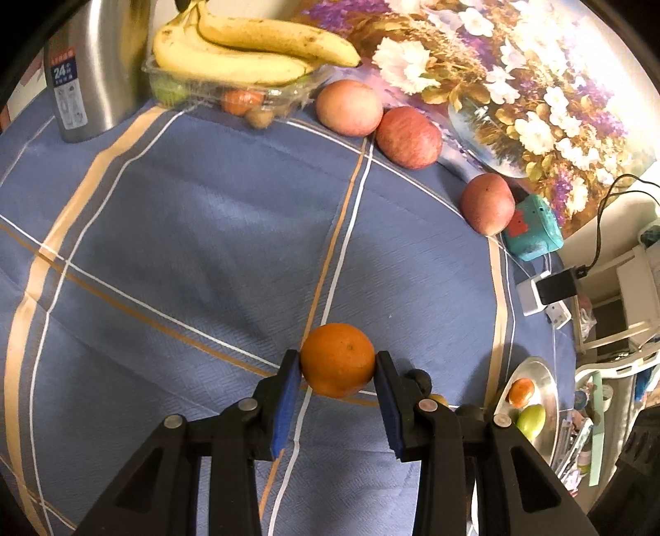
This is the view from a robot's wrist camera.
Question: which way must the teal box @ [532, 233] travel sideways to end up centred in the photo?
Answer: left

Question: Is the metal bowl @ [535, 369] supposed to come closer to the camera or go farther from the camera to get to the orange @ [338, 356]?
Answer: closer

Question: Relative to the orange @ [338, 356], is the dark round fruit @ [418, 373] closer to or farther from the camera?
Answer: farther

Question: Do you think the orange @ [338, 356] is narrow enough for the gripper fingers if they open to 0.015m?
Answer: No.

